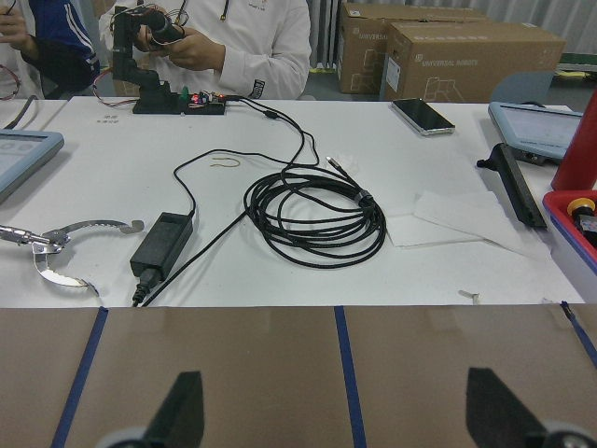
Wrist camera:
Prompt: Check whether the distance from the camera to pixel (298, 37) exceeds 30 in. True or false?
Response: True.

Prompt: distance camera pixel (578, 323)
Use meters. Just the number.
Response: 0.444

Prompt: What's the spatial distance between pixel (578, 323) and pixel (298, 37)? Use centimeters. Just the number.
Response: 107.8

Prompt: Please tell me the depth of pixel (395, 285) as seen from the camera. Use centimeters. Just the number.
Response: 58.2

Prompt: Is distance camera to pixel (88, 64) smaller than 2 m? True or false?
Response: True.

